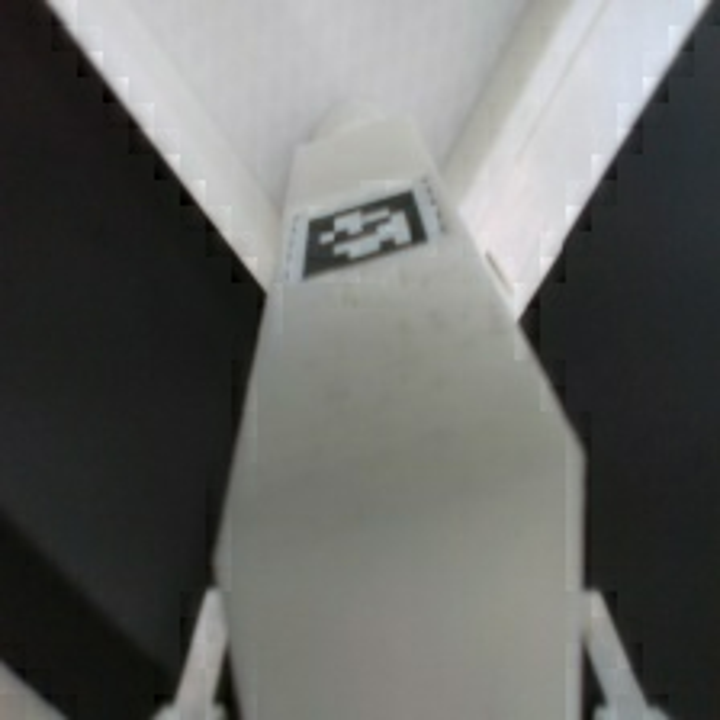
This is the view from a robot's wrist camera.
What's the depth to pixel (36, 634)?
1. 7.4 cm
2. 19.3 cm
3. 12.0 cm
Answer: 2.
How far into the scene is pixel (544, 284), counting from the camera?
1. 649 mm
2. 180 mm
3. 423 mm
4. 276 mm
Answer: 2.
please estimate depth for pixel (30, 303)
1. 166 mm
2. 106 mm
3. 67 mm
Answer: 1.
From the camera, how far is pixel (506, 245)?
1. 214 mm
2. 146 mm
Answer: 2.
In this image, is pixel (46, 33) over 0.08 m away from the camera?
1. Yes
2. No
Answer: 1.
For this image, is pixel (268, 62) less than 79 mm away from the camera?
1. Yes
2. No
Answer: 2.
